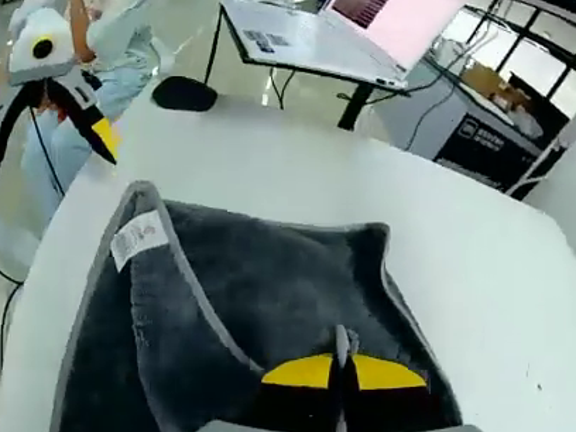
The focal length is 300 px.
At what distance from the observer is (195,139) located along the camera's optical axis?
1.199 ft

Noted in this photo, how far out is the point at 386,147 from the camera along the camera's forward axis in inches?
20.90

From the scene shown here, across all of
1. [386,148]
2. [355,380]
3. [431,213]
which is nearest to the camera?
[355,380]

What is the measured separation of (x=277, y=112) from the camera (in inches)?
18.89

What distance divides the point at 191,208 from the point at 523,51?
4409 millimetres

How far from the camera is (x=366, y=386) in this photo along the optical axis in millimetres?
80

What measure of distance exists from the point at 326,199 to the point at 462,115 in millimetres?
1816

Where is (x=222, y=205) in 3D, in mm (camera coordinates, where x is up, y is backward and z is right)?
(11, -309, -70)

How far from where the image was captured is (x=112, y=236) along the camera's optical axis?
22.8 centimetres

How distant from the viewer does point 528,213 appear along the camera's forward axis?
0.622 metres

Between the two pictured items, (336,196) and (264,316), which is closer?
(264,316)

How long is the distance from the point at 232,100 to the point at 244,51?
0.143 m

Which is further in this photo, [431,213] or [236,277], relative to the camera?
[431,213]

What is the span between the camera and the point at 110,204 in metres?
0.262

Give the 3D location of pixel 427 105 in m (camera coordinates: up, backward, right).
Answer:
(0.866, -1.996, 1.043)

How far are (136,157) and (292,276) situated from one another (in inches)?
8.85

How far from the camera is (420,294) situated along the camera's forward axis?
311 mm
